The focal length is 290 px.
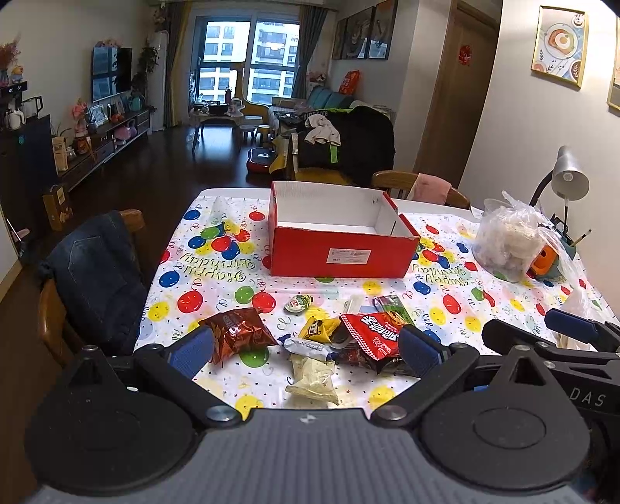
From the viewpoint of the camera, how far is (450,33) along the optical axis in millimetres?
1717

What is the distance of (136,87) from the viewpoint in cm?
328.2

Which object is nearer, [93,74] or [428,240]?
[428,240]

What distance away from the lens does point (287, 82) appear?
441.6 cm

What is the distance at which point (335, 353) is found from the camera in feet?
1.364

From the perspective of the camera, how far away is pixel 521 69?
2.895ft

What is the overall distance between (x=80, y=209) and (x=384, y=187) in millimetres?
2418

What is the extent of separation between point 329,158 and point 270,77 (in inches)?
130.73

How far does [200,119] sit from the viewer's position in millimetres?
3103

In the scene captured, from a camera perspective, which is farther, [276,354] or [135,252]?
[135,252]

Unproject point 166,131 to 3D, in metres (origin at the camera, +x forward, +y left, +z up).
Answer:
(4.007, 2.284, 2.062)

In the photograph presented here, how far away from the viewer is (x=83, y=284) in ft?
1.502

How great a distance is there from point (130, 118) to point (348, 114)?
9.573ft

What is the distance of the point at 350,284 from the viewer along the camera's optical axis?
561mm

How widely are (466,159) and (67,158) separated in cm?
391.2

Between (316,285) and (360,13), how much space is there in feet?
12.281

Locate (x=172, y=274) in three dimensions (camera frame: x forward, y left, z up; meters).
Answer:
(0.512, 0.256, -0.030)

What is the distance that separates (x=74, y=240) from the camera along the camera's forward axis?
1.545 feet

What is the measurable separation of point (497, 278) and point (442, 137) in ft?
7.175

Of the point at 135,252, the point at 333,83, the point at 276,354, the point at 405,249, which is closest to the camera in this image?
the point at 276,354

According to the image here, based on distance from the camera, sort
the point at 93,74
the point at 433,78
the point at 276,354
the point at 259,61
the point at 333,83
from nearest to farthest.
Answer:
1. the point at 276,354
2. the point at 433,78
3. the point at 93,74
4. the point at 333,83
5. the point at 259,61

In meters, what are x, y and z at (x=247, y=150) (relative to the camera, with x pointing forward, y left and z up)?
(3.498, 0.762, 1.387)

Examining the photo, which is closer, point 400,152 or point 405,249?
point 405,249
